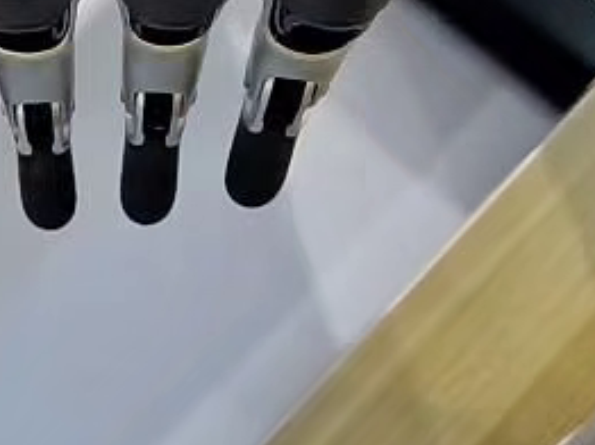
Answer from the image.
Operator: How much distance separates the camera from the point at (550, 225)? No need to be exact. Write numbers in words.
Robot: Twenty-two centimetres
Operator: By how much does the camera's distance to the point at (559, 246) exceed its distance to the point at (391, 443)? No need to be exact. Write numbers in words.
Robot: Three centimetres
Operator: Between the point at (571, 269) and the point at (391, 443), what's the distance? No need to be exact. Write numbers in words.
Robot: Seven centimetres
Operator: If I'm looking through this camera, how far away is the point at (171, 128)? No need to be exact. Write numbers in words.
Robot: Sixteen centimetres
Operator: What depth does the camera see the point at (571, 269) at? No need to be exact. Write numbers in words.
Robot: Twenty-two centimetres
